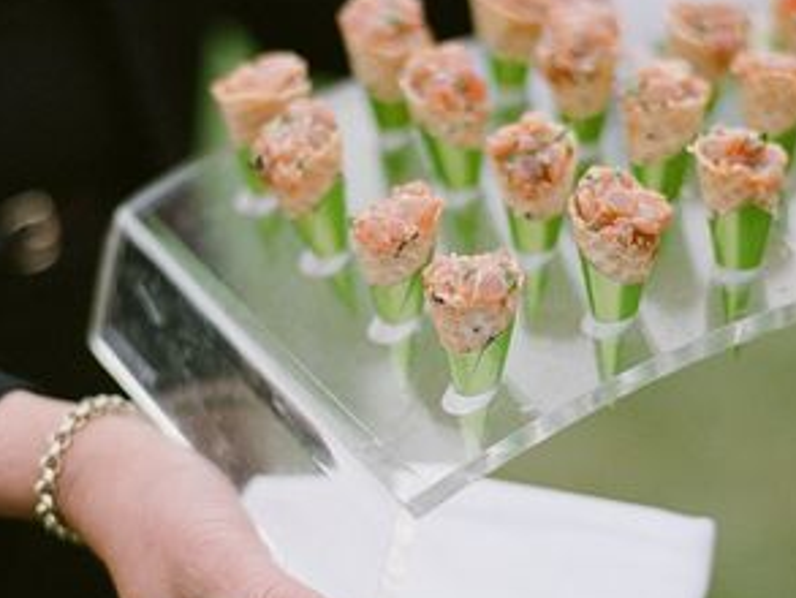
Tell me if the pearl bracelet is beyond 200cm from the camera. (Y/N)

N.

How far back from the lens is the tuna poke cone at pixel (308, 180)?

78.3cm.

How far is the pearl bracelet at pixel (61, 455) located from the tuna poke cone at pixel (308, 180)?

11.5cm.

Straight-line distance, point (563, 390) to point (710, 300)?

6.1cm.

Give the depth of point (710, 300) relative to the camera.

75.8cm.

